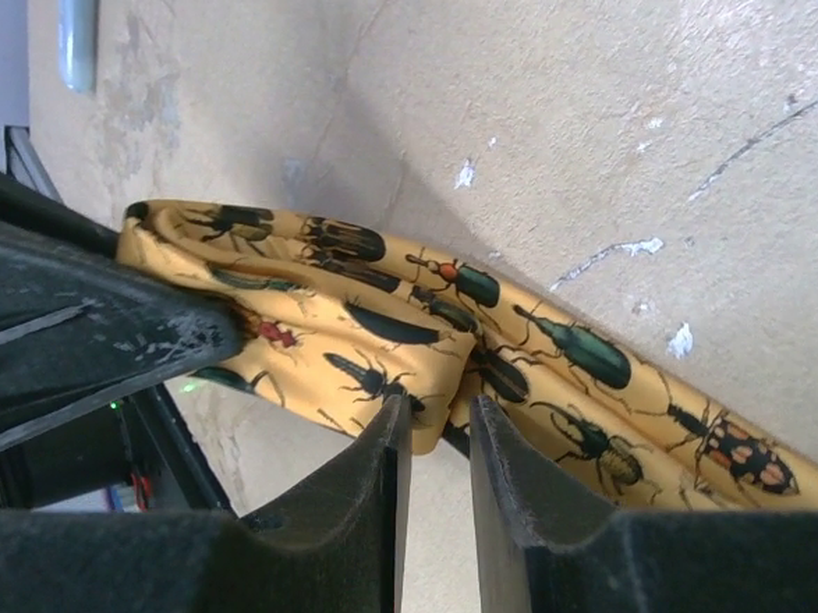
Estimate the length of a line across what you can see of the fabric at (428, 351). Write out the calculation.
Real size ≈ 15.2 cm
Edge pixels: (140, 269), (810, 461)
Apparent size = √((810 - 140)² + (461 - 269)²) = 697 px
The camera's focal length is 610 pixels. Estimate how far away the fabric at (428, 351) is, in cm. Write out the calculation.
Distance from the camera = focal length × real size / apparent size = 610 × 15.2 / 697 = 13.3 cm
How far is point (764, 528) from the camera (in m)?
0.03
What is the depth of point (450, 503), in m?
0.19
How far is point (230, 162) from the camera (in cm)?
24.8
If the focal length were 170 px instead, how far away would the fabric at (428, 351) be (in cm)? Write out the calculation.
Distance from the camera = focal length × real size / apparent size = 170 × 15.2 / 697 = 3.7 cm
